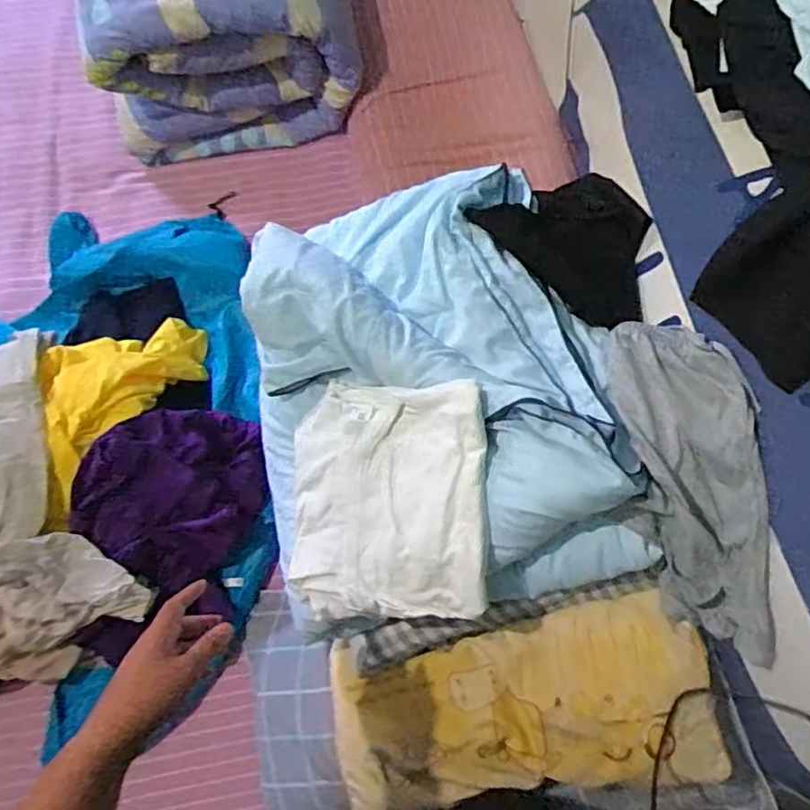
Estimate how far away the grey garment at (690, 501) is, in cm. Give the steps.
Opposite edges: (663, 325), (760, 667)
Actual size ~ 38.9 cm
Size in the image = sqrt((760 - 663)**2 + (667 - 325)**2) = 355 px
Focal length ~ 650 px
Depth = focal length * actual size / size in the image = 650 * 38.9 / 355 = 71.2 cm
